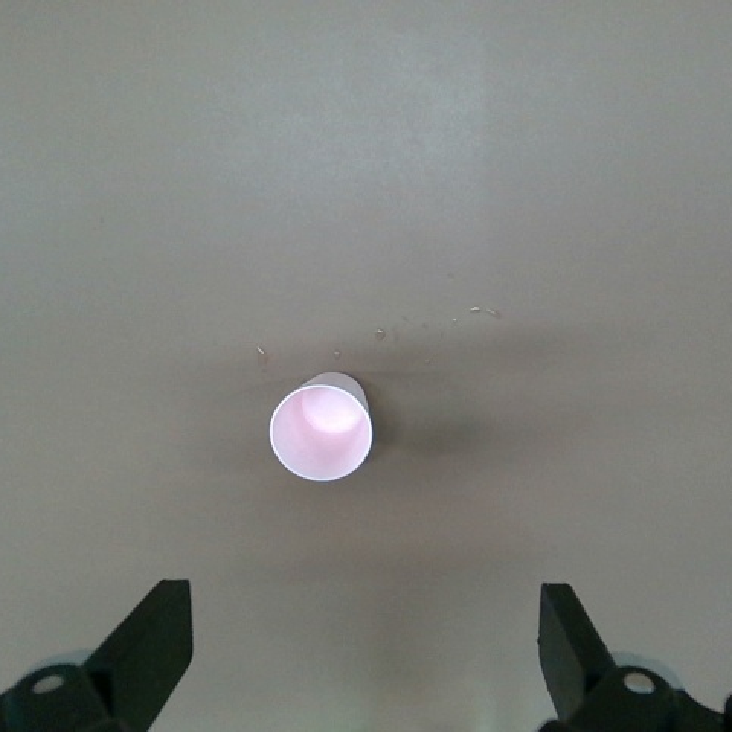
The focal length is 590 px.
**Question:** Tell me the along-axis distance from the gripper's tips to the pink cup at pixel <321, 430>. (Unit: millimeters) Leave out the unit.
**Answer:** 355

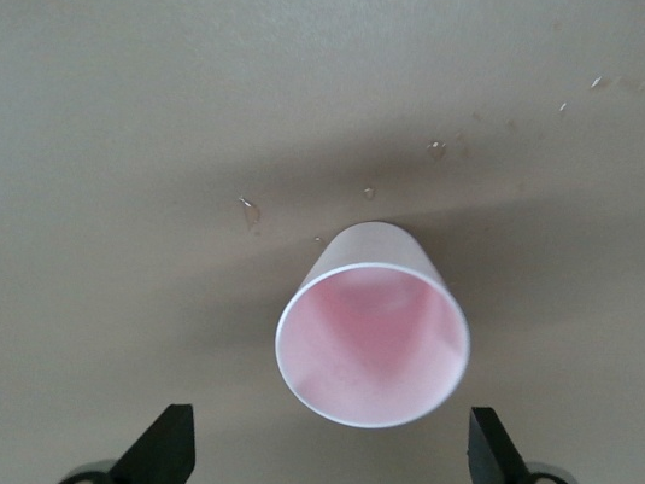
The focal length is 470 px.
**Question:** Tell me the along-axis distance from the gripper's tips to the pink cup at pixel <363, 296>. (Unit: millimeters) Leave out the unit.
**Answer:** 101

